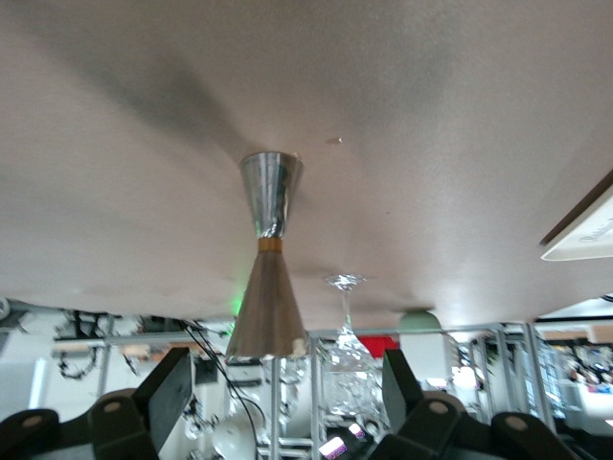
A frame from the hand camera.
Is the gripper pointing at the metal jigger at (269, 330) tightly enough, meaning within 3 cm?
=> Yes
